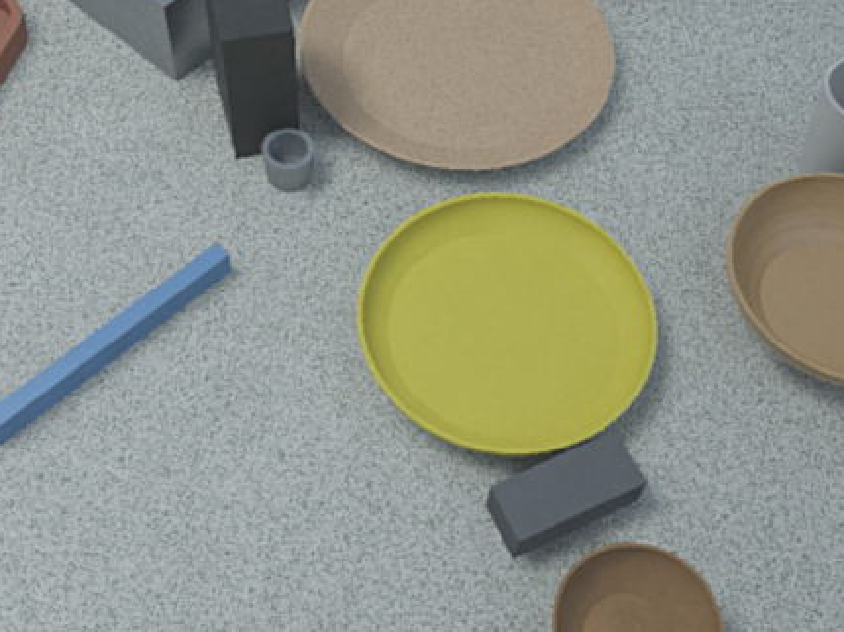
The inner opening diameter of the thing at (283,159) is 2.9 cm.
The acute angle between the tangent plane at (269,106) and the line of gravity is 0°.
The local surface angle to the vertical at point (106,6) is 0°.
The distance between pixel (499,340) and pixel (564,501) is 13.3 cm.
